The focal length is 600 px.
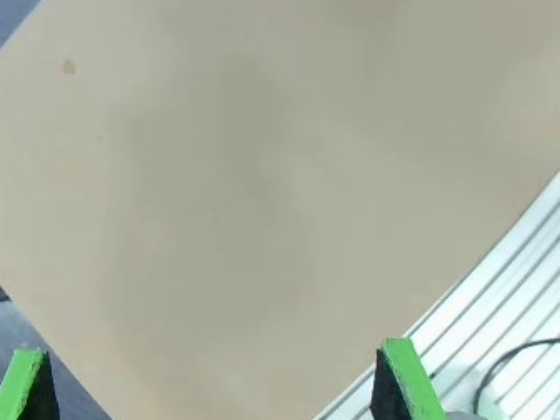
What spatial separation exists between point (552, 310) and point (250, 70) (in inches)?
19.05

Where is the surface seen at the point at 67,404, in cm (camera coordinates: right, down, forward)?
(-60.6, 56.9, 161.9)

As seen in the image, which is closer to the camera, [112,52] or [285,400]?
[285,400]

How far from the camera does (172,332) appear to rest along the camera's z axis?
0.659 metres

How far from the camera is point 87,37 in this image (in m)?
0.695

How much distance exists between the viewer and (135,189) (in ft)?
2.216

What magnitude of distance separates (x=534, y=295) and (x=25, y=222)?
0.647m

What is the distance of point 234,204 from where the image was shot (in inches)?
25.82

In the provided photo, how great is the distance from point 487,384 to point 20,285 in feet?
1.976

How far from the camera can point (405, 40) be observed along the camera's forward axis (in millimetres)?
634

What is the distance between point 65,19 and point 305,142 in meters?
0.344

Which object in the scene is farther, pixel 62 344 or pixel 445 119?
pixel 62 344

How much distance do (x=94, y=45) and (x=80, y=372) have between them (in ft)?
1.298

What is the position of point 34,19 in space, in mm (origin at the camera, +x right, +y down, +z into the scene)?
(-314, -248, 710)

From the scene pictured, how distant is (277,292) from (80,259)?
23.6 centimetres

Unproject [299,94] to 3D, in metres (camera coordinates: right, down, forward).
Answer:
(0.022, -0.125, 0.650)

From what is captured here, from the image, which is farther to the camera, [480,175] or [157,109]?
[157,109]

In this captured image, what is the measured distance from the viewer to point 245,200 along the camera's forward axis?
65.4cm

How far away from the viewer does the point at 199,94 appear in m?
0.669

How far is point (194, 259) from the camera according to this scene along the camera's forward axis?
0.660 meters

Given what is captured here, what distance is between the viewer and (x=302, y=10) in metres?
0.654
